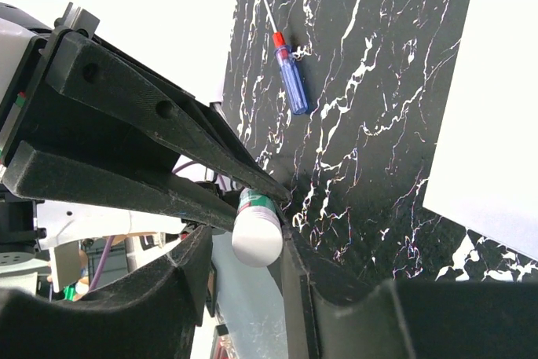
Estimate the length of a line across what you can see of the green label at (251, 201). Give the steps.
True size ≈ 1.6 cm
Edge pixels: (239, 201), (271, 201)
Apparent size = 271 - 239 = 32 px
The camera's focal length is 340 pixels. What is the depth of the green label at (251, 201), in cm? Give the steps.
Distance = focal length · true size / apparent size = 340 · 1.6 / 32 = 17.0 cm
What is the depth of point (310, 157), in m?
0.45
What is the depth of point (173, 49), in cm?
68.4
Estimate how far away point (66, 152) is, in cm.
14.4
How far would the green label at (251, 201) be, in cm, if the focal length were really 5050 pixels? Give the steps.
Distance = focal length · true size / apparent size = 5050 · 1.6 / 32 = 252.5 cm
